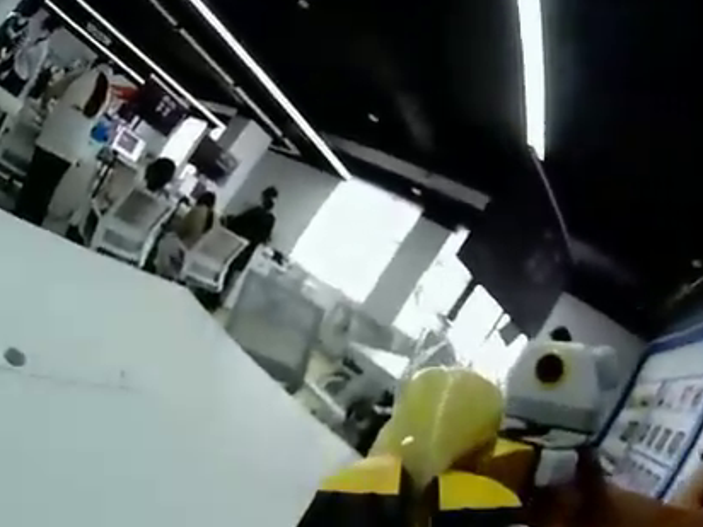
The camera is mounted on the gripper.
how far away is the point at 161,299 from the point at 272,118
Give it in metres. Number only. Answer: 5.15
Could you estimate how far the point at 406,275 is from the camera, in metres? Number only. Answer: 4.80
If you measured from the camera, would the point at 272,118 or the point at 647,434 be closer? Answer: point at 647,434
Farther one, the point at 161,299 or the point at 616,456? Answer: point at 616,456
